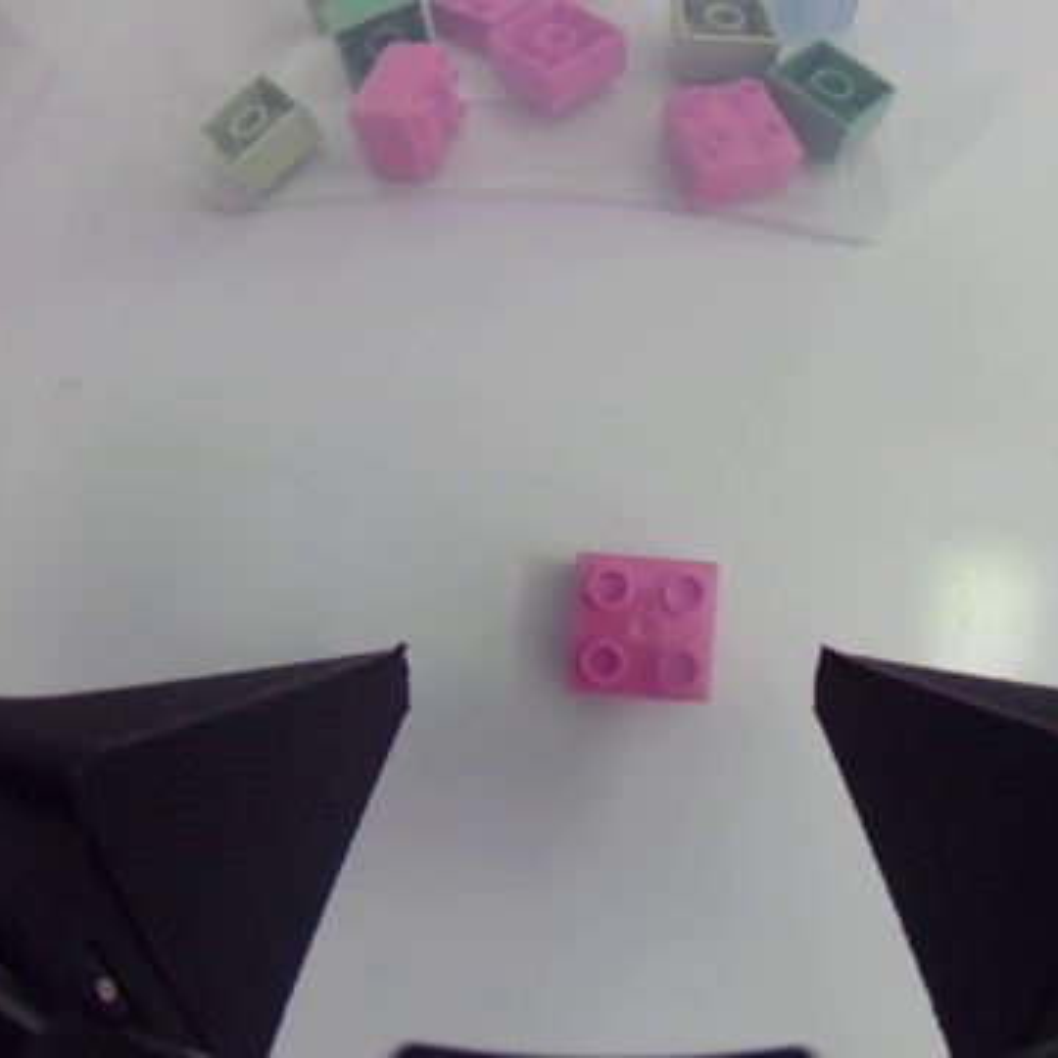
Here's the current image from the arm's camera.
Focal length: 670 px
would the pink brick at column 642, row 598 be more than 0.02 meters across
Yes.
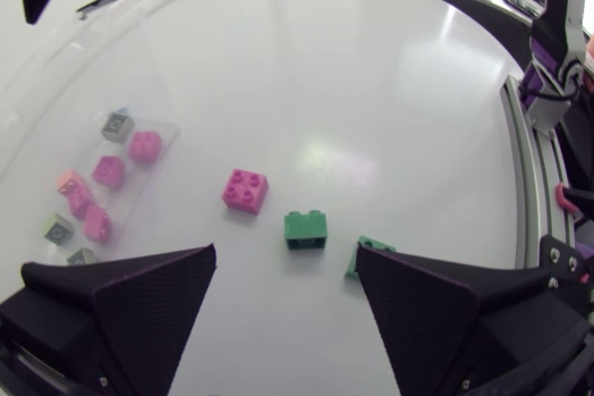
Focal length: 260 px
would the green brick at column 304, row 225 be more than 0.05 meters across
No.
